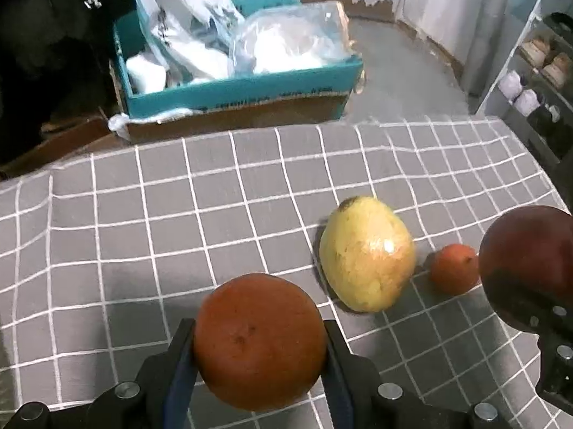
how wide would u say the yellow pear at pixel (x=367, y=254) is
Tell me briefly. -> Something like 6.9 cm.
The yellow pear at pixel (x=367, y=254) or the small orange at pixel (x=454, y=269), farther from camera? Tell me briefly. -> Farther: the small orange
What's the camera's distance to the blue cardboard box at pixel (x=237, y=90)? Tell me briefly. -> Approximately 40.1 cm.
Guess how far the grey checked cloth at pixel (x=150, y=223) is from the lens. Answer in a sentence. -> That's 25.2 cm.
